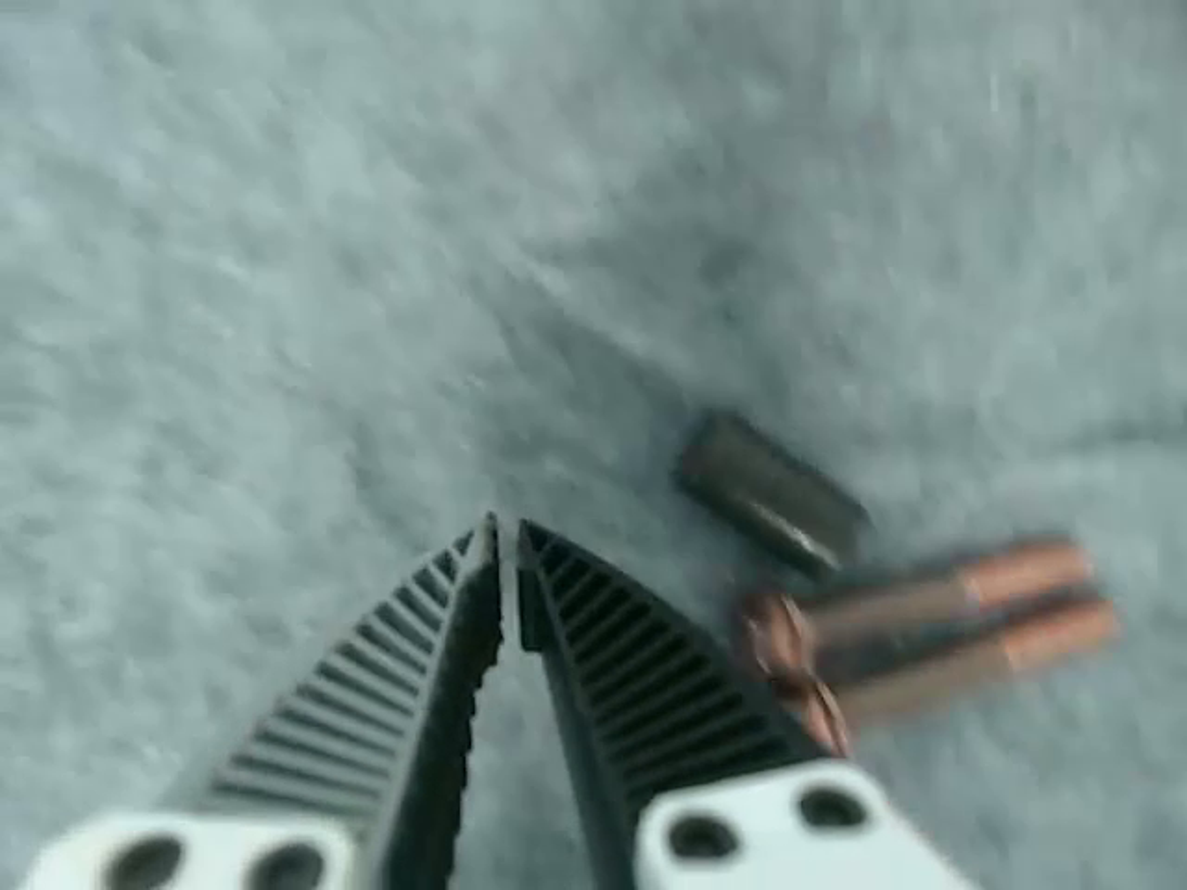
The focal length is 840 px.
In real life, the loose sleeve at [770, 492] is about 40 mm long.
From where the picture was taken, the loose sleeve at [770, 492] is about 161 mm away.
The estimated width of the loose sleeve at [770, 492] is 18 mm.
